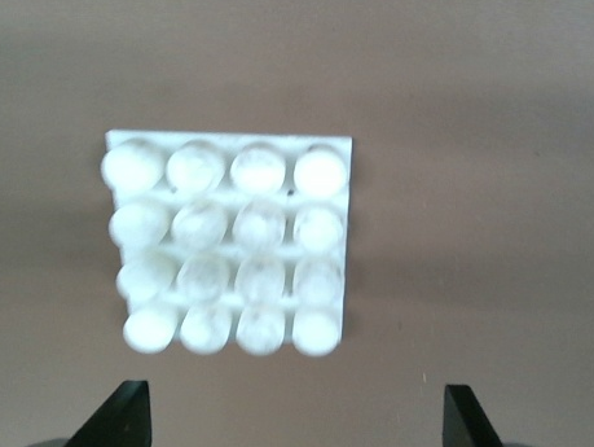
How much distance lies between the spot at column 152, row 306 and the spot at column 338, row 82, point to point, in mm?
Approx. 166 mm
Can you tell me which is farther away, the spot at column 40, row 299 or the spot at column 344, row 169?
The spot at column 40, row 299
Compute the depth of the spot at column 563, row 231 in camera coordinates. In mm, please.
Approx. 277 mm
What is the Euclidean distance between the spot at column 124, row 376 and the spot at column 40, row 299, in mm?
Approx. 70 mm
